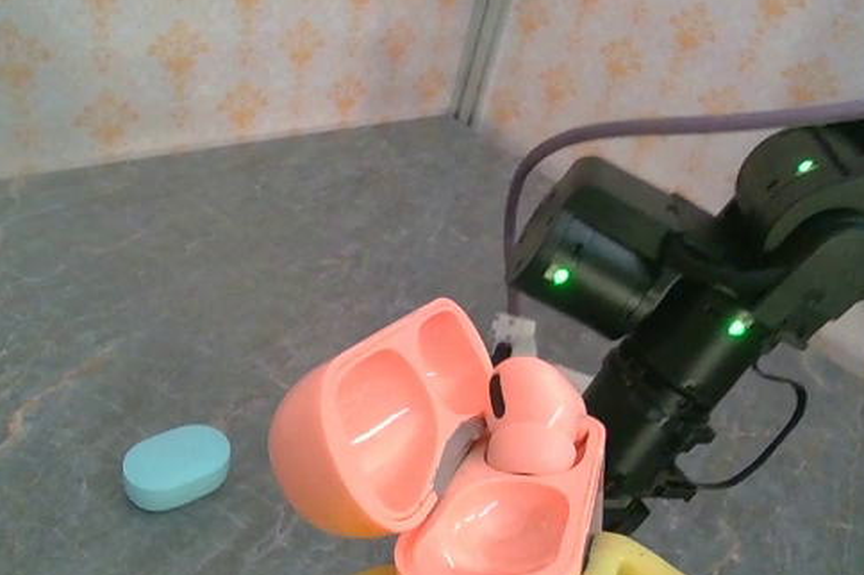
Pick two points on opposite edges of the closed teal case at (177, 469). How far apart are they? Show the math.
Actual size ≈ 4.3 cm
Edges: (165, 432), (189, 502)
Apparent size = √((189 - 165)² + (502 - 432)²) = 74 px
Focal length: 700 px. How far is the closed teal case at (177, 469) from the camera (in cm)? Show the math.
Distance from the camera = focal length × actual size / apparent size = 700 × 4.3 / 74 = 40.7 cm
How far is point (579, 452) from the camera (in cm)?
10.8
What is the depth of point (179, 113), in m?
0.702
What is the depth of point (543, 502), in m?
0.092
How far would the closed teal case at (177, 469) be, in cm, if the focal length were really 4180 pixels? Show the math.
Distance from the camera = focal length × actual size / apparent size = 4180 × 4.3 / 74 = 242.9 cm
